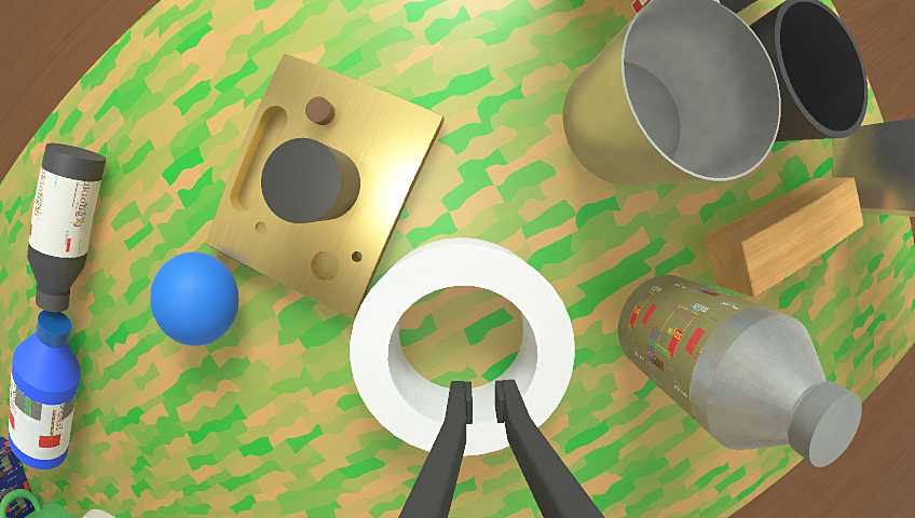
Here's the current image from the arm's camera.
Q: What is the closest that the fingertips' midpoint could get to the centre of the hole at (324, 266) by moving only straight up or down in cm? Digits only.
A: 9
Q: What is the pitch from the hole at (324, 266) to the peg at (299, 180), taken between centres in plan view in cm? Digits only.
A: 5
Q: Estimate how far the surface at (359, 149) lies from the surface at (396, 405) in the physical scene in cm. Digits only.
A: 14
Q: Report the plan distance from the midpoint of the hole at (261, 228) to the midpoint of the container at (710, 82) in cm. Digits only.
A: 23
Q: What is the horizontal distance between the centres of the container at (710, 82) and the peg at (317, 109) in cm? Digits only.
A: 18
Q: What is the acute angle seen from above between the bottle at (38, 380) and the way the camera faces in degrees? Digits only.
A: 38
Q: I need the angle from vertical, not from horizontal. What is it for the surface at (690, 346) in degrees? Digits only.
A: 0
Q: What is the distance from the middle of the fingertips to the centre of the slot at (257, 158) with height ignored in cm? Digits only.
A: 16
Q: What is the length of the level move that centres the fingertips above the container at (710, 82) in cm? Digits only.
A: 16
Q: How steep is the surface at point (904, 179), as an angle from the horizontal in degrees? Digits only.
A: 90
